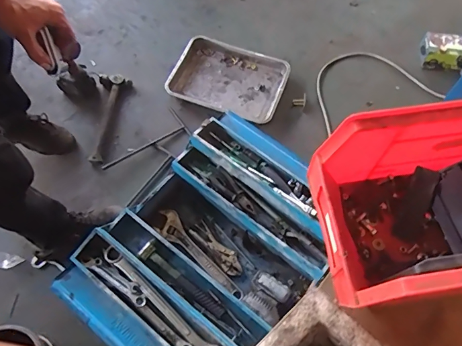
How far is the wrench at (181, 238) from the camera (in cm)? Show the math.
Edges: (158, 212), (241, 295)
True size parallel to the image plane ≈ 34.7 cm
Size in the image = sqrt((241 - 158)^2 + (295 - 212)^2) = 117 px
Focal length ≈ 400 px
Depth = focal length * true size / size in the image = 400 * 34.7 / 117 = 118.6 cm
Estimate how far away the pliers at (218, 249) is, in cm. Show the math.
Edges: (194, 224), (241, 274)
True size parallel to the image plane ≈ 20.5 cm
Size in the image = sqrt((241 - 194)^2 + (274 - 224)^2) = 69 px
Depth = focal length * true size / size in the image = 400 * 20.5 / 69 = 118.8 cm
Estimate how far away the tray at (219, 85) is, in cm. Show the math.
Edges: (176, 62), (282, 96)
True size parallel to the image plane ≈ 40.3 cm
Size in the image = sqrt((282 - 176)^2 + (96 - 62)^2) = 111 px
Depth = focal length * true size / size in the image = 400 * 40.3 / 111 = 145.2 cm
